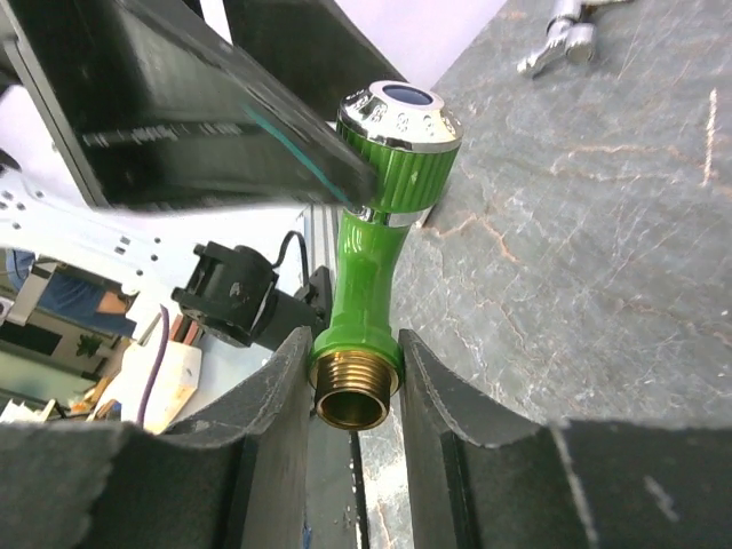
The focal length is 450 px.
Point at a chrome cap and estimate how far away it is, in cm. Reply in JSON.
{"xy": [403, 117], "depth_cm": 12.0}
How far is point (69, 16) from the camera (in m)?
0.11
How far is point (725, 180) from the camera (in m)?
0.23
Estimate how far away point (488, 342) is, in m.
0.30
